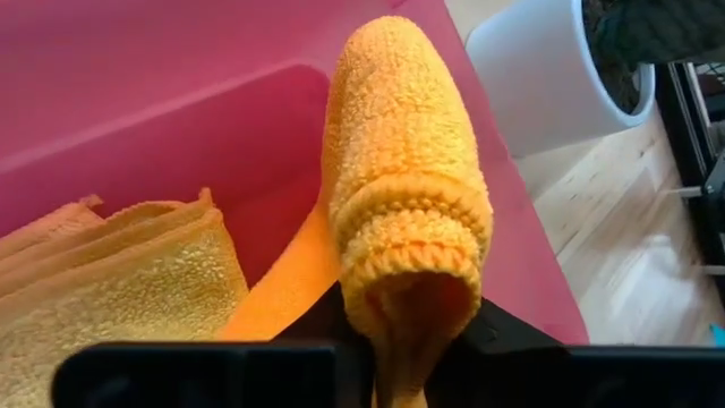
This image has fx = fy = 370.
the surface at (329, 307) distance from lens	7.0 cm.
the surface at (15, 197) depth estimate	11.1 cm.
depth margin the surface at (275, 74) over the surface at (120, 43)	3.3 cm.
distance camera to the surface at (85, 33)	12.7 cm.
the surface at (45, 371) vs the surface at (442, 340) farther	The surface at (45, 371).
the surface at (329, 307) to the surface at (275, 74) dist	12.8 cm.
